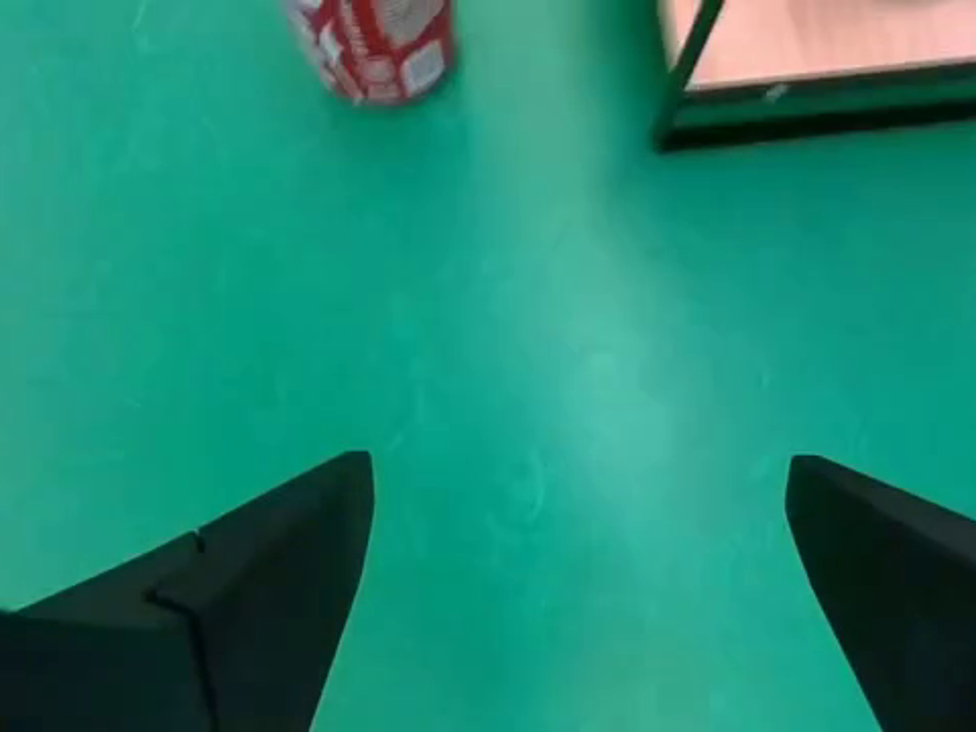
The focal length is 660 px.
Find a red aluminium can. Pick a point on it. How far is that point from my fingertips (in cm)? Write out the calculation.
Where the fingertips would meet: at (584, 482), depth ≈ 10.9 cm
Red aluminium can: at (377, 41), depth ≈ 23.1 cm
Ahead = object depth − fingertip depth = 23.1 − 10.9 = 12.2 cm
Right of the fingertips ≈ -6.1 cm
Down from the fingertips ≈ -13.4 cm
Straight-line distance = √(ahead² + right² + down²) = √(12.2² + (-6.1)² + (-13.4)²) = 19.1 cm
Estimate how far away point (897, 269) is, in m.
0.270
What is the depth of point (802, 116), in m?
0.276
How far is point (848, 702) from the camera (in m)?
0.240
